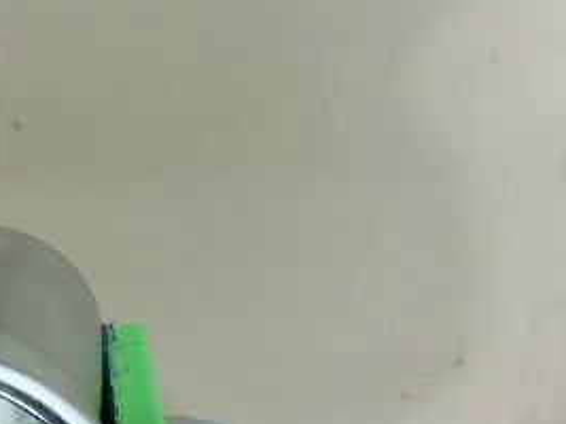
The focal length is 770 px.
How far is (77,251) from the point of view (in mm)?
258

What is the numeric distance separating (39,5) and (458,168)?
15.0cm

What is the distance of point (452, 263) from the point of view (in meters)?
0.275

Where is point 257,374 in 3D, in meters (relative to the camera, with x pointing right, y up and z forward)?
(-0.008, -0.060, 0.282)

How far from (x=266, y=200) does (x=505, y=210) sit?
8.7 cm

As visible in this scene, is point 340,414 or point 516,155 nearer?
point 516,155

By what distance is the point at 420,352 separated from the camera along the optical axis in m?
0.287

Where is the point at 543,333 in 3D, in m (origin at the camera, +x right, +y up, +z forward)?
(0.104, -0.047, 0.290)

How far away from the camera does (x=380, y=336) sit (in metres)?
0.282

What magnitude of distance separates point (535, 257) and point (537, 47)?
77mm

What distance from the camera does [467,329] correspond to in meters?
0.286

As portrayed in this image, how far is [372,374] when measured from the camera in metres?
0.288

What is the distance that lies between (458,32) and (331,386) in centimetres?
13.6

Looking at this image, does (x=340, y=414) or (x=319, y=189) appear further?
(x=340, y=414)

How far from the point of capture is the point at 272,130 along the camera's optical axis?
25.1 cm

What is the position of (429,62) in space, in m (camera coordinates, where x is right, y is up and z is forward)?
(0.049, 0.049, 0.249)

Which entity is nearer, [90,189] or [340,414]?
[90,189]

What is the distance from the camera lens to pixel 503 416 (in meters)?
0.302

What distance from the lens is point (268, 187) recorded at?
258 mm

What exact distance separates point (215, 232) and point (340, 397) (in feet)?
0.274

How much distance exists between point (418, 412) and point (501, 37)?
0.476 feet
